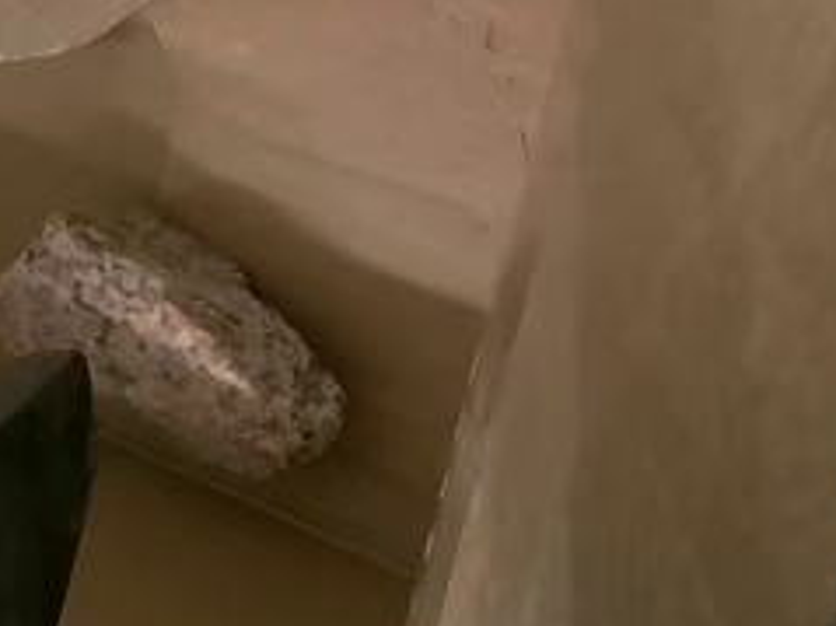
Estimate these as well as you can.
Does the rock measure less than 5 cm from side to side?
Yes

